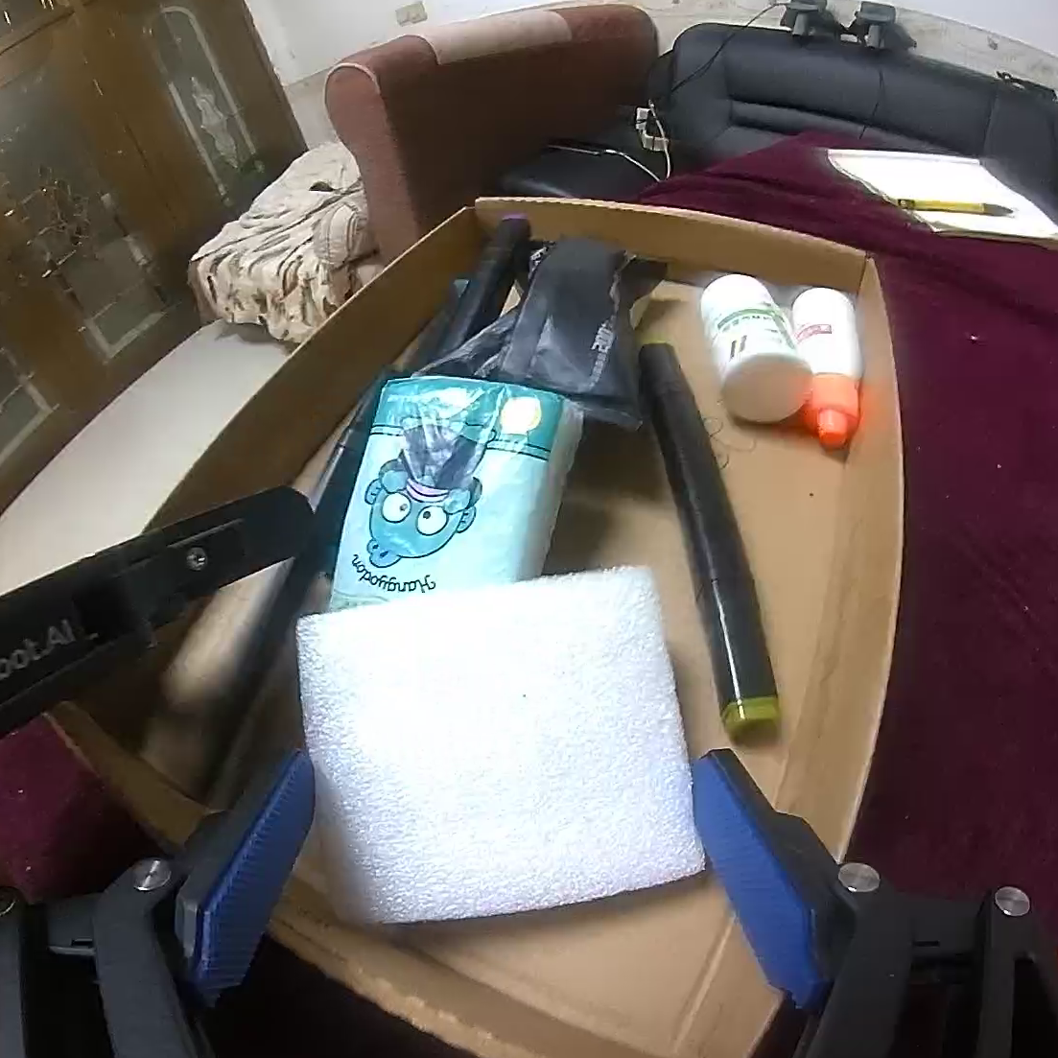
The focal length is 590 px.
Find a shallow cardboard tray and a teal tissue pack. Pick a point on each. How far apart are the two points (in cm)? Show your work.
Shallow cardboard tray: at (866, 550), depth ≈ 13.1 cm
Teal tissue pack: at (454, 492), depth ≈ 14.2 cm
Gap in the image plane ≈ 10.6 cm
Depth gap = 14.2 − 13.1 = 1.1 cm
Distance = √(gap in the image plane² + depth gap²) = √(10.6² + 1.1²) = 10.7 cm
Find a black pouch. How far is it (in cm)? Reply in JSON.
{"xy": [574, 334], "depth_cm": 16.5}
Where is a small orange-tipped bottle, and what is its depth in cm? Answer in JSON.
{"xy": [828, 358], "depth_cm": 17.0}
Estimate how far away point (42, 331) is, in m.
1.849
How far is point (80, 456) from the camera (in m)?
2.065
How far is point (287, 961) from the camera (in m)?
0.124
